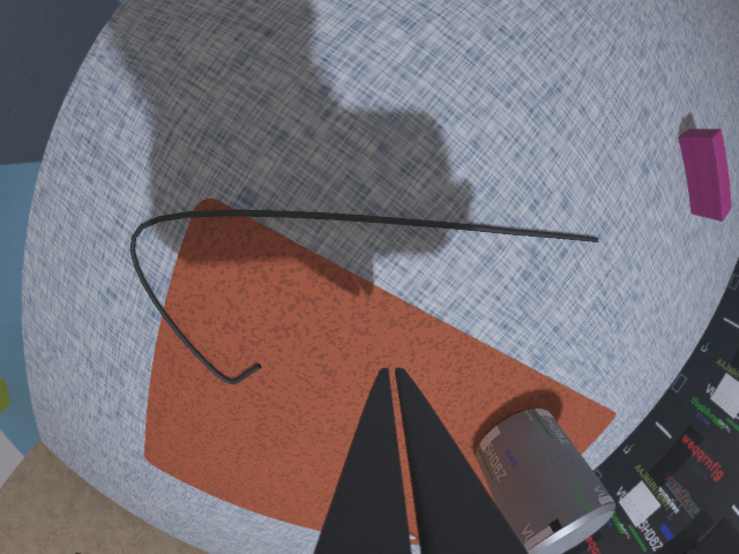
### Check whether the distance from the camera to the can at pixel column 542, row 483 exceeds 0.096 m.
Yes

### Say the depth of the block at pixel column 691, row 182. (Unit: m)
0.145 m

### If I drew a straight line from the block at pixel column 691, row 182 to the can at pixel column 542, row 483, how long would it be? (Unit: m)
0.281 m

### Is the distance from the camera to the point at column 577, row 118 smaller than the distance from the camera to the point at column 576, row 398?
Yes

